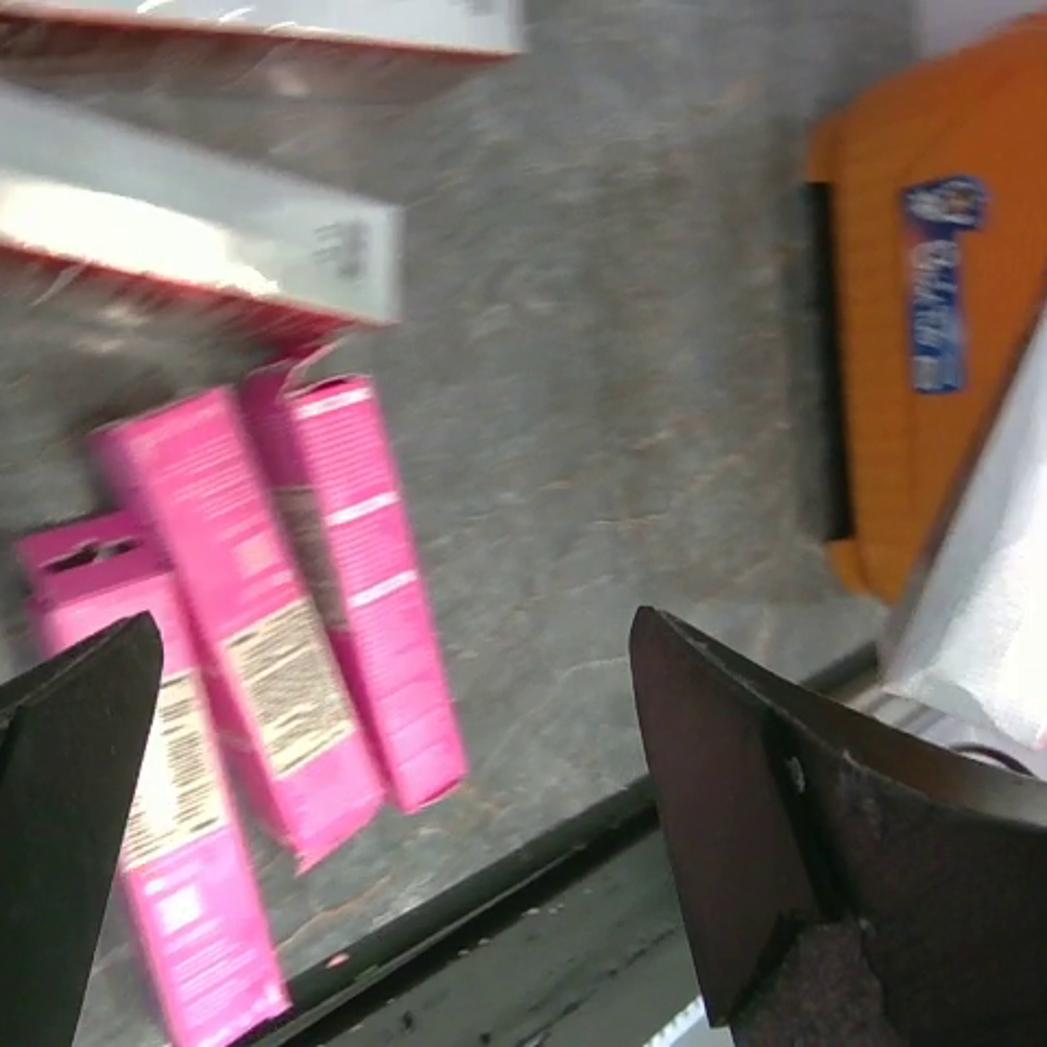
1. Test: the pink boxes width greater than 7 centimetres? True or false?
False
